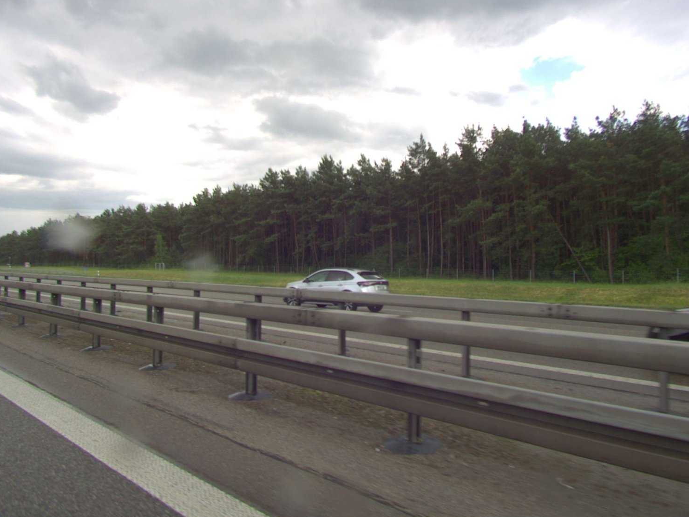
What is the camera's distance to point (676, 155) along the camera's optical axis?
38394mm

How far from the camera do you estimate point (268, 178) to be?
6901cm

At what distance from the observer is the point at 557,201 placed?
48442 millimetres

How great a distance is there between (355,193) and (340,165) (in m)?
3.97

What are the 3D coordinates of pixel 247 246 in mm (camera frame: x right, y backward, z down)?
(-15524, -73599, -1854)

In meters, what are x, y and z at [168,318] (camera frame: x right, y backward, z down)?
(-4.60, -11.99, 1.52)

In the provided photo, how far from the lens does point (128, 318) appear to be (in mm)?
11911

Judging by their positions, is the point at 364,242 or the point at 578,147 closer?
the point at 578,147

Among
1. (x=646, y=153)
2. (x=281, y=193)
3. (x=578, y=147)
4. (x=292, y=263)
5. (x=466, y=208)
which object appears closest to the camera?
(x=646, y=153)

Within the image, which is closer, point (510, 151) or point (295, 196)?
point (510, 151)

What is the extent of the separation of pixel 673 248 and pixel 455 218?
18.6 meters

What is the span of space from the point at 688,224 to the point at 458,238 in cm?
1999

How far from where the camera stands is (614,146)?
38957mm

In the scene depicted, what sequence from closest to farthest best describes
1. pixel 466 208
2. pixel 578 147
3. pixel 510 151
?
pixel 578 147 < pixel 510 151 < pixel 466 208

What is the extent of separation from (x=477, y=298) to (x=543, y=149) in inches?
1748

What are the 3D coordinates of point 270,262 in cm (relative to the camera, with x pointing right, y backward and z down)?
(-1224, -7601, 59)

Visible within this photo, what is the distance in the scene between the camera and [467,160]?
164ft

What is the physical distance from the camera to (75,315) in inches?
496

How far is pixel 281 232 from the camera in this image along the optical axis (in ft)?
246

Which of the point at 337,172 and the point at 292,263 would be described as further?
the point at 292,263

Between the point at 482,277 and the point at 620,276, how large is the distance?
48.2ft

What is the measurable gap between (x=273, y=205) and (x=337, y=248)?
1356 centimetres

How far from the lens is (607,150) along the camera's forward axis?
129ft
